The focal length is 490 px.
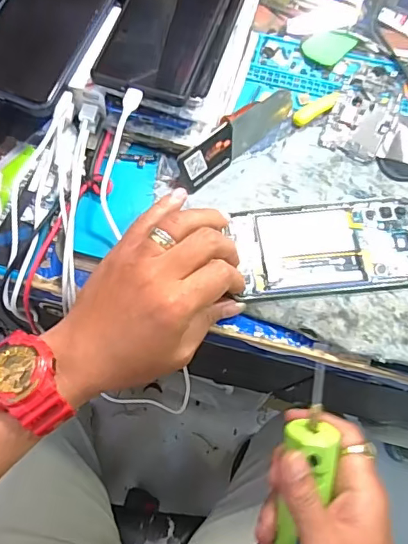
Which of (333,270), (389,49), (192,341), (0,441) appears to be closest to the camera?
(0,441)

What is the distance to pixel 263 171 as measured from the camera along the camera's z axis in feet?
1.37

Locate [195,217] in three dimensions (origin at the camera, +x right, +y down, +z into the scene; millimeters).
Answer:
(-6, -37, 335)

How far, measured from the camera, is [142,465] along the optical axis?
1.08m

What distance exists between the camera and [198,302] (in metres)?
0.31

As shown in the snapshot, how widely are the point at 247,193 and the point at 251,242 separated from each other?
0.05 metres

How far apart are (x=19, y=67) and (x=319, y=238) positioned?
26.9 cm

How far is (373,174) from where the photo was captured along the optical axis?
42.6 cm

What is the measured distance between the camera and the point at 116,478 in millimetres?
1068

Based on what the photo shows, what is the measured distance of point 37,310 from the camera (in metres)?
0.42

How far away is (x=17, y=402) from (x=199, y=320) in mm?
135

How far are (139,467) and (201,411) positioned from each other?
18.9 cm

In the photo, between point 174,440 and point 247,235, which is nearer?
point 247,235

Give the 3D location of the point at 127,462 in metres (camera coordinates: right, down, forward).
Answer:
(-0.172, 0.432, 1.076)

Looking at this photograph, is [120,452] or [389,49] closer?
[389,49]

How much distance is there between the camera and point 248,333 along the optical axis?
37.9 cm

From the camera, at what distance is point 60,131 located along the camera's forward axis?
0.40 metres

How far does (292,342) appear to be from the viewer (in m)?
0.38

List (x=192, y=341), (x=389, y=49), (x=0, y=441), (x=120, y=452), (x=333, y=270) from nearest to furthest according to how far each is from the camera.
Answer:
(x=0, y=441), (x=192, y=341), (x=333, y=270), (x=389, y=49), (x=120, y=452)

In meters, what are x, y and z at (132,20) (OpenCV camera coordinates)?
(-0.074, -0.255, 0.502)

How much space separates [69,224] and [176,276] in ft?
0.36

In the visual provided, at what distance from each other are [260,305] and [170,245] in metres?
0.09

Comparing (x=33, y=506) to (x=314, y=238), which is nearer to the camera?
(x=314, y=238)
